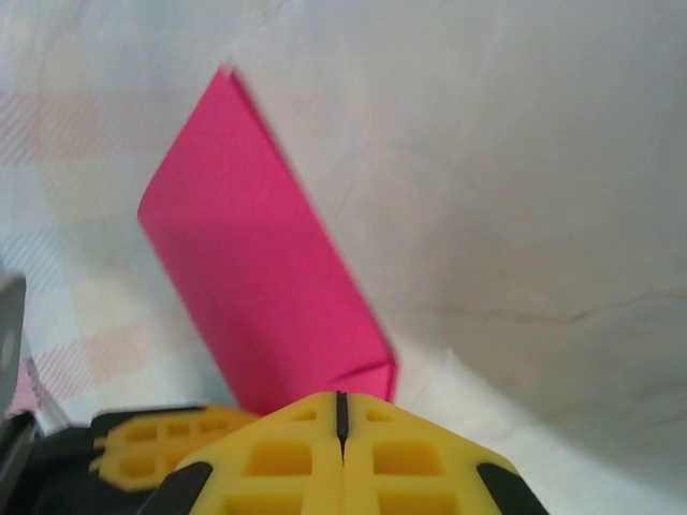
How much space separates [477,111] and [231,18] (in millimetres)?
81

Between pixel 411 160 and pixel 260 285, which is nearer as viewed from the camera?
pixel 411 160

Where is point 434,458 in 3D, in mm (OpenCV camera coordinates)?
(16, 32, 68)

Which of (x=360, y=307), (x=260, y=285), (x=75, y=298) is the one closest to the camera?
(x=360, y=307)

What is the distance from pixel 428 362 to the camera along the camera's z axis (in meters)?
0.106

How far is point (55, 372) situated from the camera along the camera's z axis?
1.496 ft

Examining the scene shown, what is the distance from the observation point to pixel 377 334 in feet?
0.377

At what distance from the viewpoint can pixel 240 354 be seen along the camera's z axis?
168 mm

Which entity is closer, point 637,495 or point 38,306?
point 637,495

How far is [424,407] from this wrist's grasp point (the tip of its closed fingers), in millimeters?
28

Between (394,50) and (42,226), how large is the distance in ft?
1.128

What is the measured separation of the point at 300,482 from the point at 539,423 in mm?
58

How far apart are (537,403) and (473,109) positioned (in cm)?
6.2

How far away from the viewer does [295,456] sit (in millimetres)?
71

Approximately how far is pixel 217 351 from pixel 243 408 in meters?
0.027

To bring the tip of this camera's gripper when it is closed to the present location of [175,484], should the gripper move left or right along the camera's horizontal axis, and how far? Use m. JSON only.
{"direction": "left", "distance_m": 0.024}

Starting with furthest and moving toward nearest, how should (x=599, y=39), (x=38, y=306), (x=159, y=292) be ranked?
(x=38, y=306) > (x=159, y=292) > (x=599, y=39)

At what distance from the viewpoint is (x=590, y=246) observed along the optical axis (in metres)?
0.074

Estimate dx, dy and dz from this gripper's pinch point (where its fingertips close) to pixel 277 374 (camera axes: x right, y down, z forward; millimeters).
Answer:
(-24, 7, 61)

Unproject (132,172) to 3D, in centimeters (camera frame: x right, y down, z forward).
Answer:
(-9.4, -4.0, 19.1)

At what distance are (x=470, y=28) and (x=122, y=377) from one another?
0.980 feet

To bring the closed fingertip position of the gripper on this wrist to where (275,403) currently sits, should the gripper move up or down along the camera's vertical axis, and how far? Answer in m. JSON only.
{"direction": "down", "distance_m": 0.020}

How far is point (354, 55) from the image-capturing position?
0.096 m

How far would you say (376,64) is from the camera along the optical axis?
0.305 ft

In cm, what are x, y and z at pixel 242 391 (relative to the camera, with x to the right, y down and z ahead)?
(-4.0, 5.5, 17.6)

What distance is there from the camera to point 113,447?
135mm
